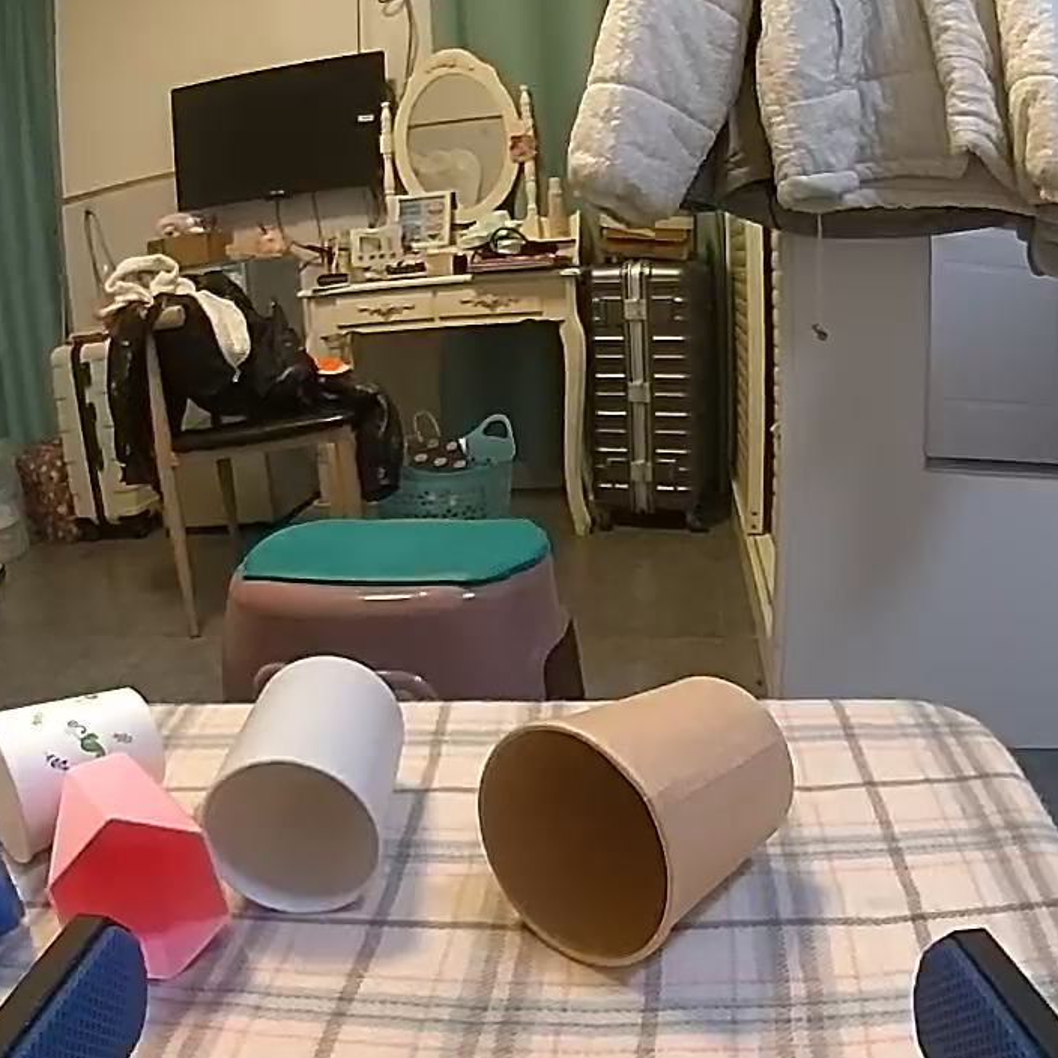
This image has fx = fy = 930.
If I drag the plain white cup @ column 296, row 806 straight toward the brown cup @ column 606, row 873, which way does it move in the image, left or right?
(1) right
(2) left
(1) right

With x set to the brown cup @ column 606, row 873's center column, would img[:, :x] contain the plain white cup @ column 296, row 806's center?
(1) yes
(2) no
(1) yes

